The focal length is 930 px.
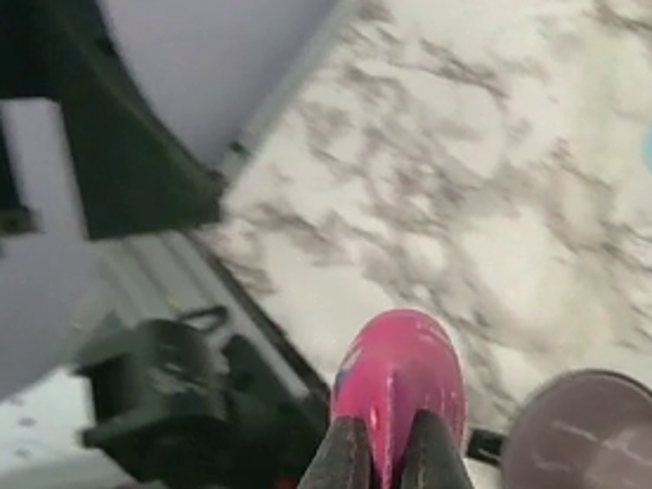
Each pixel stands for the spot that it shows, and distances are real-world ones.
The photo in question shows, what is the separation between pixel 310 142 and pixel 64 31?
0.419m

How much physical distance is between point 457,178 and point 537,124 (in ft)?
0.212

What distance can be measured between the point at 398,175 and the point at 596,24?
168mm

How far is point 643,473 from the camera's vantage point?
17.66 inches

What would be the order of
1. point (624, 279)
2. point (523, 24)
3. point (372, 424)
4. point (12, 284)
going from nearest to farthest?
point (372, 424)
point (624, 279)
point (523, 24)
point (12, 284)

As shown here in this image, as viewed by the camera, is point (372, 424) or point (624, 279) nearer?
point (372, 424)

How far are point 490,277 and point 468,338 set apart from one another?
4.1 centimetres

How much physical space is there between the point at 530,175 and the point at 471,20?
0.146 m

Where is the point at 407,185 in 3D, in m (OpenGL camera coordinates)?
(0.057, 0.040, -0.645)

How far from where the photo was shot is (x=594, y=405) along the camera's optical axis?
16.75 inches

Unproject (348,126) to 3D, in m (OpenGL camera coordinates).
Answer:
(0.018, 0.088, -0.709)

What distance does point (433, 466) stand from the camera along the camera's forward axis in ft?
0.369

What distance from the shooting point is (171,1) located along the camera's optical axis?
0.753 metres

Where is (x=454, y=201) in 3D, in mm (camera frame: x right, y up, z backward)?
(86, 28, -612)

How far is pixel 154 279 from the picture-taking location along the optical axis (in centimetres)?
79.2

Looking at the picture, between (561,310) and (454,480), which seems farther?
(561,310)

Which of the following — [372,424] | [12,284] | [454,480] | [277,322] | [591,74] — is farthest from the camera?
[12,284]

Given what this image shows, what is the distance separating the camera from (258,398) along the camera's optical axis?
64.1 cm

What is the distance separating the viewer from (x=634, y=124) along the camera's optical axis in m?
0.541

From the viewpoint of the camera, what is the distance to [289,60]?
2.707 ft

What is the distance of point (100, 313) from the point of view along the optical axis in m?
0.834

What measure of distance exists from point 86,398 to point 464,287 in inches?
9.21

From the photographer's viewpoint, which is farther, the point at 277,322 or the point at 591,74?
the point at 277,322
